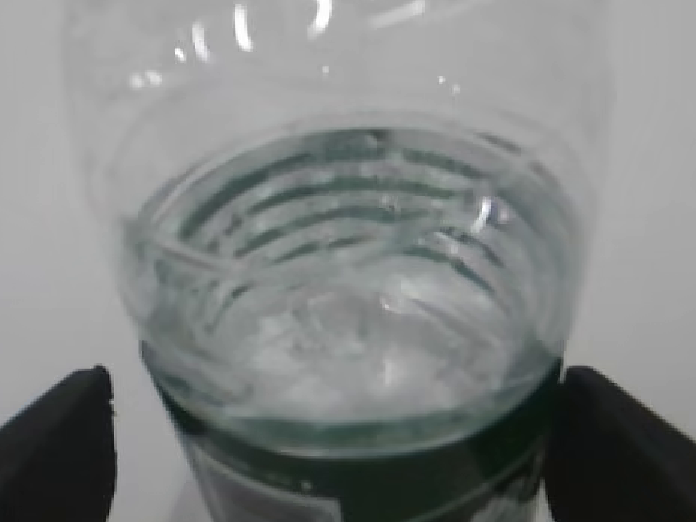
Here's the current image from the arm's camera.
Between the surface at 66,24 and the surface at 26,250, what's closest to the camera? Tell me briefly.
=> It's the surface at 26,250.
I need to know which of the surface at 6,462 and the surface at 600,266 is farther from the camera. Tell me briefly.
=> I think the surface at 600,266.
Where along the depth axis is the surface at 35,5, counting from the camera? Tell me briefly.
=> Approximately 34.9cm.
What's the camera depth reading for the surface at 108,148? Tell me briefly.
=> Its depth is about 27.5cm.
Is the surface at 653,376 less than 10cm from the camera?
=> No.
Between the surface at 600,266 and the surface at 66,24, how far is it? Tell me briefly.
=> 27.4cm
